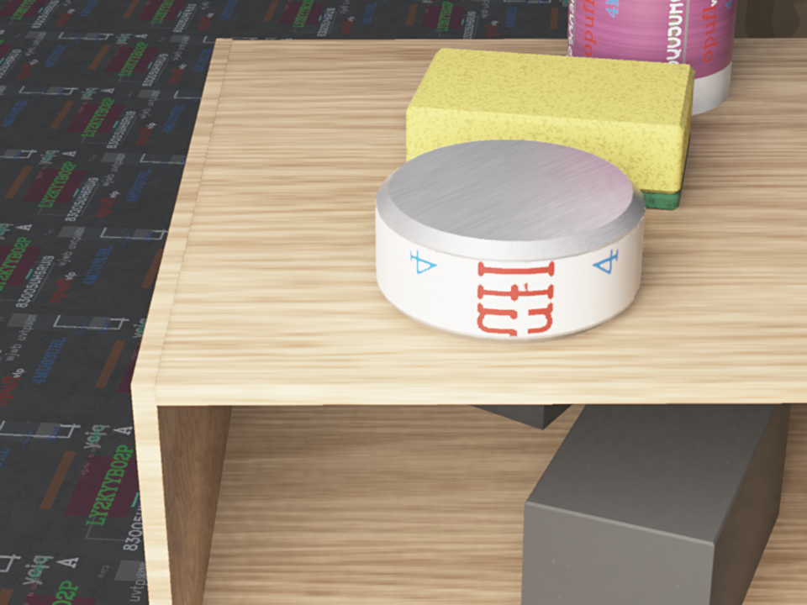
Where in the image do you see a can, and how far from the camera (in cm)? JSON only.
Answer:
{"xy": [509, 240], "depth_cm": 56.3}

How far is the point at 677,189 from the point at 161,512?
0.701 feet

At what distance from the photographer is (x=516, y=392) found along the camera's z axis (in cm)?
56.0

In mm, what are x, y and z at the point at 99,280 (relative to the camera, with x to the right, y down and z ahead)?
(-549, -40, 3415)

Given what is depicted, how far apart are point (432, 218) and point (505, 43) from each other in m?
0.251

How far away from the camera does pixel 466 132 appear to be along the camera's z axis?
2.173ft

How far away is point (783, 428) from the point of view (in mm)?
703

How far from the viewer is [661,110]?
0.660 meters

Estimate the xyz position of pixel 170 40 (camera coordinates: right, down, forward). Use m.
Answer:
(-0.555, -0.623, 4.501)

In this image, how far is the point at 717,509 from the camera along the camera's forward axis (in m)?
0.618

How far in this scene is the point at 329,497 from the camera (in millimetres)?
746

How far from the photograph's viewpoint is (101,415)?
3005 mm

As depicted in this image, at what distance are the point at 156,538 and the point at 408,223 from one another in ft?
0.408

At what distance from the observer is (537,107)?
2.175 ft

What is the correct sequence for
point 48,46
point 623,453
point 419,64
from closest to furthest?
point 623,453, point 419,64, point 48,46

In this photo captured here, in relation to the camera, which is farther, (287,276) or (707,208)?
(707,208)

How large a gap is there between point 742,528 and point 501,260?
15.5cm

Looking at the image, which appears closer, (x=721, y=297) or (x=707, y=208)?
(x=721, y=297)

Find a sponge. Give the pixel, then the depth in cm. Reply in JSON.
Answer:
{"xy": [562, 110], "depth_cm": 66.1}
